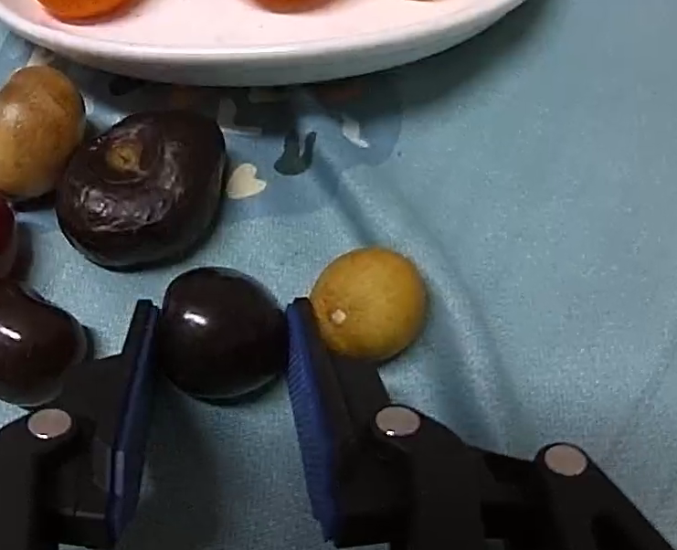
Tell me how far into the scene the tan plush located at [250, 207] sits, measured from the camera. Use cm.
I can't see the tan plush here.

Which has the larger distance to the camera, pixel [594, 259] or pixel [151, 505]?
Pixel [594, 259] is further.

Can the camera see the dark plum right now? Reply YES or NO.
YES

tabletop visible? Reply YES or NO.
YES

